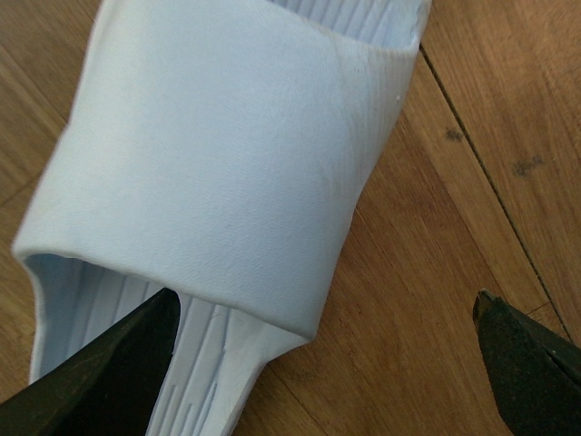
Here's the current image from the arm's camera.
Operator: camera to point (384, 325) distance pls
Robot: 0.160 meters.
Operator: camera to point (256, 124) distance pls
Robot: 0.085 meters.
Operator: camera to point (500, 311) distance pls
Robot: 0.088 meters.
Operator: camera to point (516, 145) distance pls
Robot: 0.145 meters.
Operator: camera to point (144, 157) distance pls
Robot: 0.083 meters.
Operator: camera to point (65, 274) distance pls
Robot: 0.124 meters.
